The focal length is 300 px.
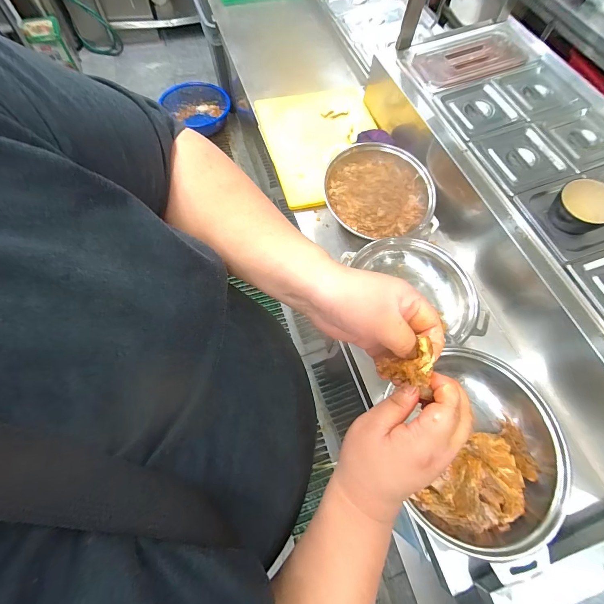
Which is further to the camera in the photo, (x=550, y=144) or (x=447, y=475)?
(x=550, y=144)

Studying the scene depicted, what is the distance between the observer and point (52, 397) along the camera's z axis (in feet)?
0.475

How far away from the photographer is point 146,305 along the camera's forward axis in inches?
7.24

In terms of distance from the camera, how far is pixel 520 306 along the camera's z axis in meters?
0.795

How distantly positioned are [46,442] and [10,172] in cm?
12.6

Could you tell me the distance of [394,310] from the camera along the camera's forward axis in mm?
268

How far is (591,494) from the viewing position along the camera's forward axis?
60.5cm

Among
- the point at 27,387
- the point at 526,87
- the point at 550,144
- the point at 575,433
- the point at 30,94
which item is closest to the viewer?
the point at 27,387

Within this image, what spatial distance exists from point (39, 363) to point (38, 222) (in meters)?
0.068

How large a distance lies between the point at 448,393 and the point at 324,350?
121.8 centimetres

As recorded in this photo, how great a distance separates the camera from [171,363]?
19.6cm

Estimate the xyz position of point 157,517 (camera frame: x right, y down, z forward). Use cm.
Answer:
(-7.9, 11.8, 17.0)

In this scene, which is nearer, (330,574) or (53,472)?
(53,472)

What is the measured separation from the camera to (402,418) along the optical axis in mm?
274

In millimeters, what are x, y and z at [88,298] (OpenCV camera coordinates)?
(-111, -2, 160)

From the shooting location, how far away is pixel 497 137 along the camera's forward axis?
738 mm

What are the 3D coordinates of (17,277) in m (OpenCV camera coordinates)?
(-0.128, -0.011, 0.139)

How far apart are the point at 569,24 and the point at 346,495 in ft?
8.800

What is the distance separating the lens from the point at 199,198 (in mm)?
295

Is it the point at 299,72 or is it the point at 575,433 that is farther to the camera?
the point at 299,72

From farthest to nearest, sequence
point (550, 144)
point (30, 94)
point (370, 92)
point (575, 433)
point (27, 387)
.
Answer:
point (370, 92), point (550, 144), point (575, 433), point (30, 94), point (27, 387)

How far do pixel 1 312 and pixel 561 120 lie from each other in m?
1.111

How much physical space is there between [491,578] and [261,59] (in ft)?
5.024
